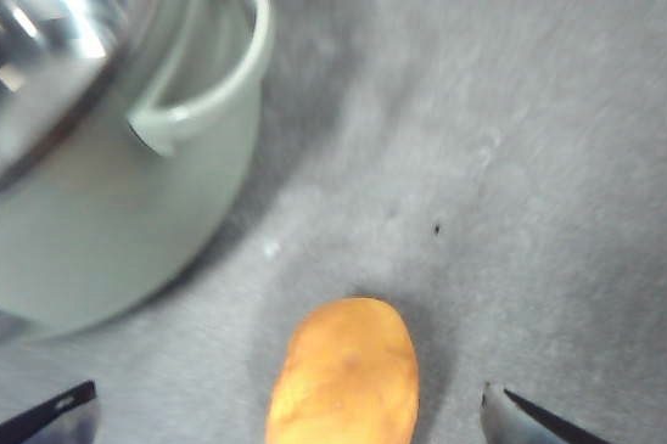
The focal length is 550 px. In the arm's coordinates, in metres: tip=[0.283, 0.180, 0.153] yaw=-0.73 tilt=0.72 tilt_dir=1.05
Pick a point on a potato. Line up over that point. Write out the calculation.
Potato: at (345, 410)
Where the gripper would land: (326, 425)
Gap right in the picture ≈ 0.007 m
Gap up in the picture ≈ 0.005 m
Picture right, in the arm's axes = (cos(yaw), sin(yaw)) = (cos(-0.73), sin(-0.73)) = (0.745, -0.667)
Picture up, in the arm's axes = (-sin(yaw), cos(yaw)) = (0.667, 0.745)
Move = gap right × picture right + gap up × picture up = 0.007 × (0.745, -0.667) + 0.005 × (0.667, 0.745) = (0.009, -0.001) m
New position = tip + move = (0.283, 0.180) + (0.009, -0.001) = (0.292, 0.179) m
Length of the move = √(0.009² + (-0.001)²) = 0.009 m
Already lined up (within 0.02 m)? 0.009 < 0.02, so yes
